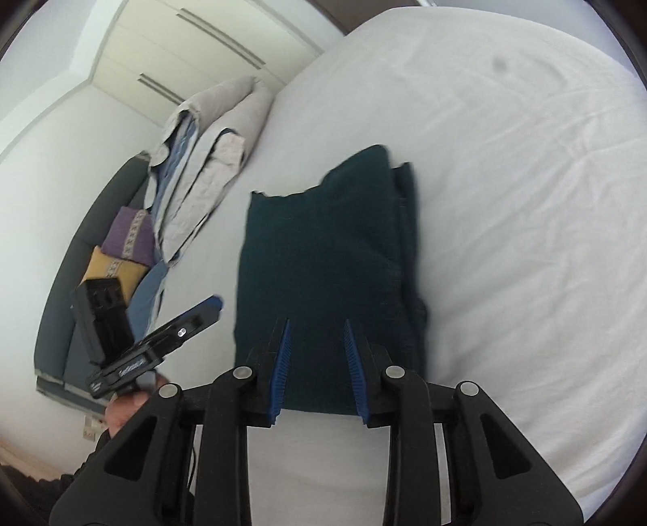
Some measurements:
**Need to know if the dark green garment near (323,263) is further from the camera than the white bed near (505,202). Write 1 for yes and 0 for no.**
1

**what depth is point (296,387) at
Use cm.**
About 19.3 cm

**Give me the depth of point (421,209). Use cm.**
About 20.3 cm

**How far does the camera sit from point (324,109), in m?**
About 0.491 m

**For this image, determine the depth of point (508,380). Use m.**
About 0.099 m

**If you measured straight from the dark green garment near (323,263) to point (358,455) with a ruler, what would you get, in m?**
About 0.164 m

